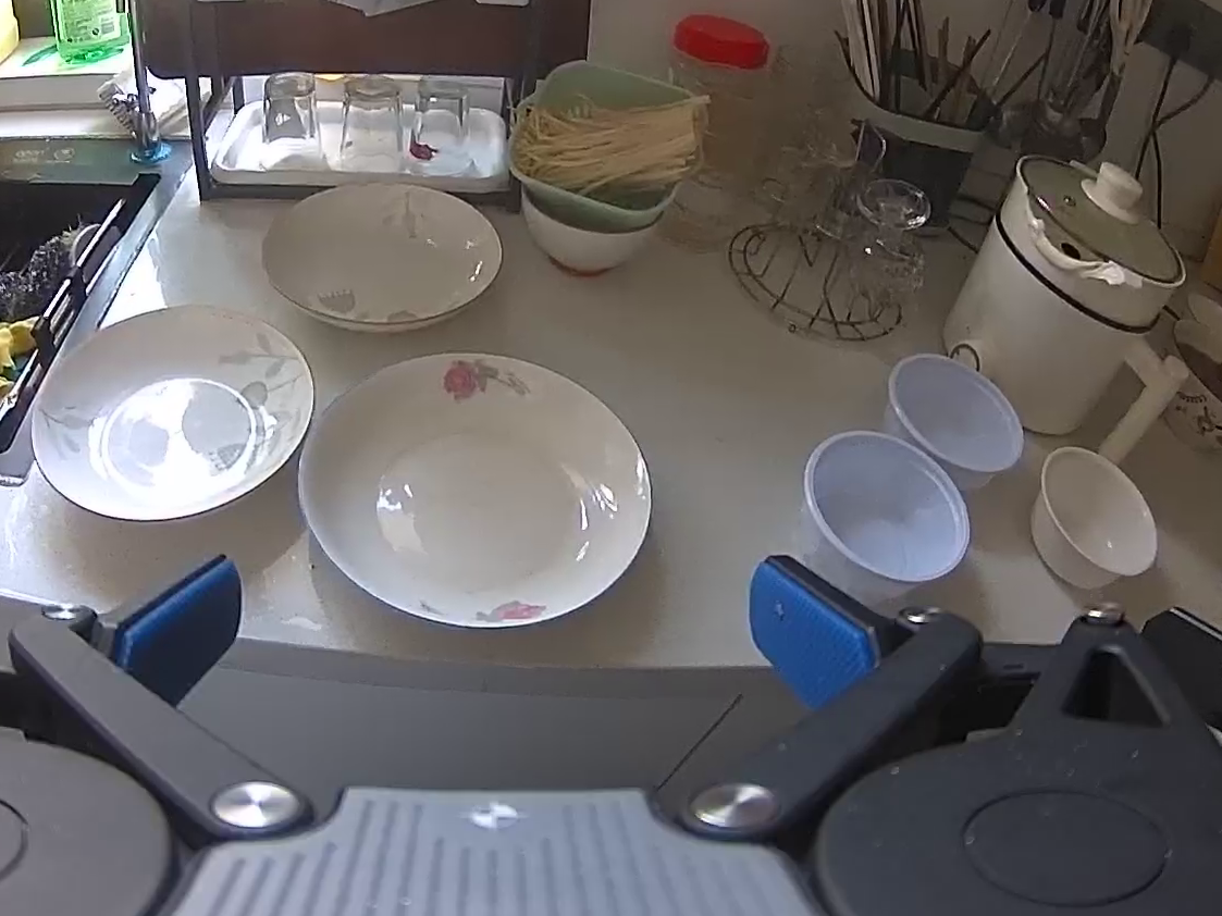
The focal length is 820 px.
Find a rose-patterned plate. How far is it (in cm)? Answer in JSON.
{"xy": [474, 489], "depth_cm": 50.6}
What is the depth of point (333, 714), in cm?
47.5
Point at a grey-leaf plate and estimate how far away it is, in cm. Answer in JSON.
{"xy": [173, 410], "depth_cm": 53.4}
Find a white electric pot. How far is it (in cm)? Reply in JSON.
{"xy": [1065, 291], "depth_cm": 51.6}
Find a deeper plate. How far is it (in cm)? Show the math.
Location: (382, 255)
Endpoints: (262, 257), (502, 257)
Size in the image = 502 - 262 = 240 px
True size ≈ 18.8 cm
Depth = focal length × true size / size in the image = 820 × 18.8 / 240 = 64.2 cm
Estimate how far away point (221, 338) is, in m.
0.557
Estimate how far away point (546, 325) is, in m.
0.635
